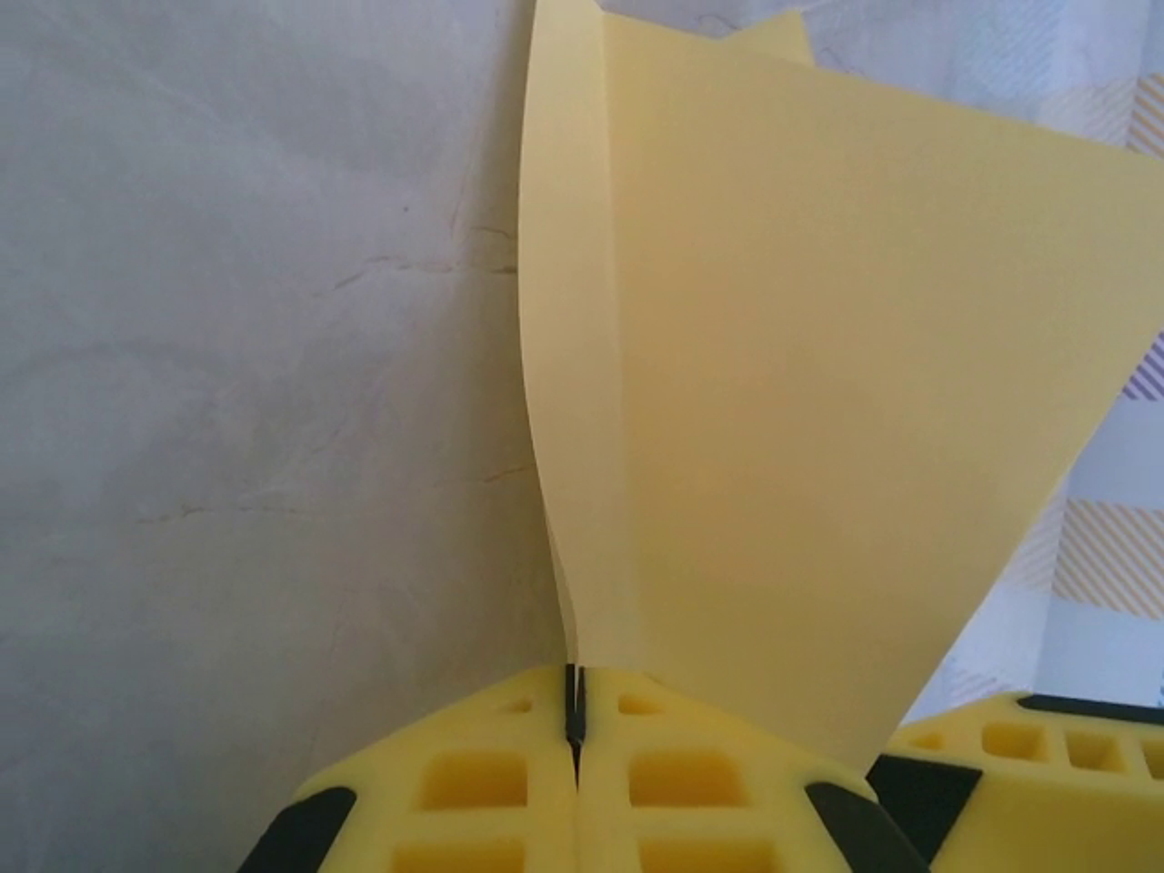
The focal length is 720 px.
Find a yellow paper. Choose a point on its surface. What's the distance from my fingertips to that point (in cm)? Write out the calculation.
Where the fingertips would meet: pixel (577, 709), depth ≈ 9.3 cm
Yellow paper: pixel (839, 313), depth ≈ 10.3 cm
Ahead = object depth − fingertip depth = 10.3 − 9.3 = 1.0 cm
Right of the fingertips ≈ 3.8 cm
Down from the fingertips ≈ -5.3 cm
Straight-line distance = √(ahead² + right² + down²) = √(1.0² + 3.8² + (-5.3)²) = 6.6 cm
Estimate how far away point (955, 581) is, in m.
0.106
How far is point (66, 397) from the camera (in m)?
0.059
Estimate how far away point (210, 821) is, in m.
0.073
